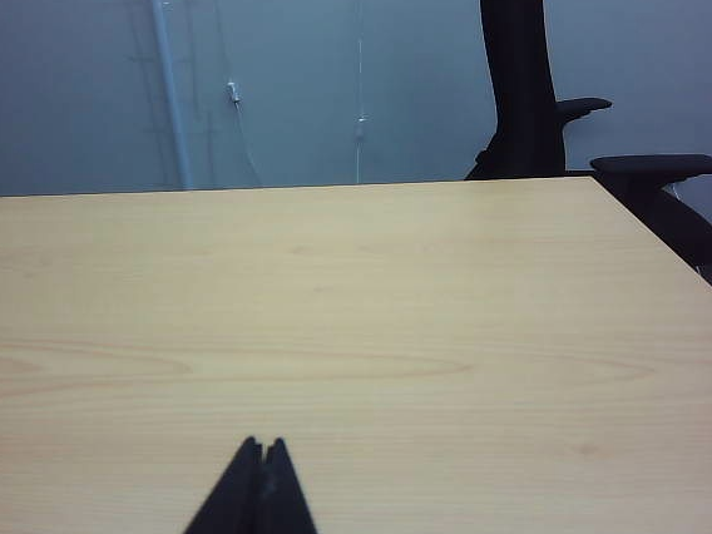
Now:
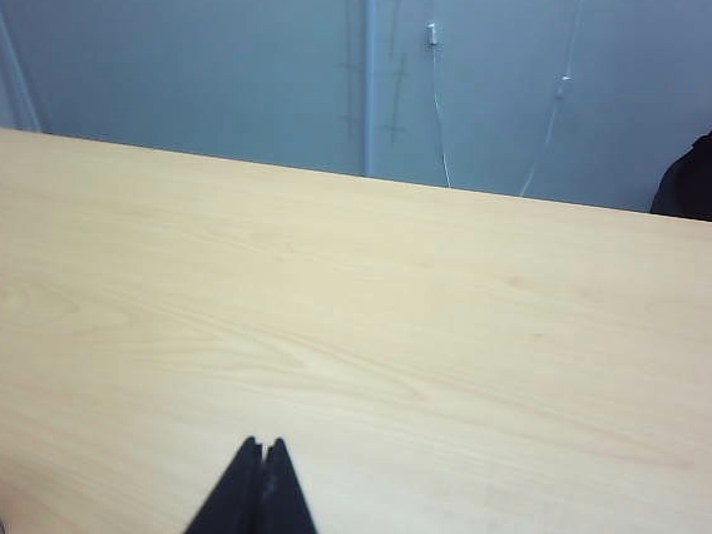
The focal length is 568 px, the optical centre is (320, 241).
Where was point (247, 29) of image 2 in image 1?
[39, 104]
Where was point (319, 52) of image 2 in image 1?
[121, 119]
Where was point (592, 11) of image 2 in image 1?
[371, 57]
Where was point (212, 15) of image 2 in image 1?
out of view
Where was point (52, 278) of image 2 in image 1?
out of view
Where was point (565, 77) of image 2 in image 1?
[362, 118]
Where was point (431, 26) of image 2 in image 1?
[231, 85]
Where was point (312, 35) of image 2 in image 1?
[112, 103]
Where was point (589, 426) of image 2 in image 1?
[369, 356]
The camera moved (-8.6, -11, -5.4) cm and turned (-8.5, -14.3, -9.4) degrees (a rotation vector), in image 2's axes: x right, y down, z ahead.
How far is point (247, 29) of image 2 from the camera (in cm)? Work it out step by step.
In image 1: (39, 104)
Lens distortion: small
Without the rotation = (39, 104) rotated by (8.5, 14.3, 9.4) degrees = (220, -6)
Shift in y = -6 − 29 = -35 px
Pixels from centre = -6 − 241 = -247 px
Depth = (focal length × move down − pixels from centre × move ahead) / shift = (568 × (-11) − (-247) × (-5.4)) / (-35) = (-6248 − 1333.8) / (-35) = -7581.8 / (-35) = 216.6 cm
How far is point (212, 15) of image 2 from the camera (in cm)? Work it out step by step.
In image 1: out of view, so can't triangulate
Depth by eye ≈ 219.2 cm
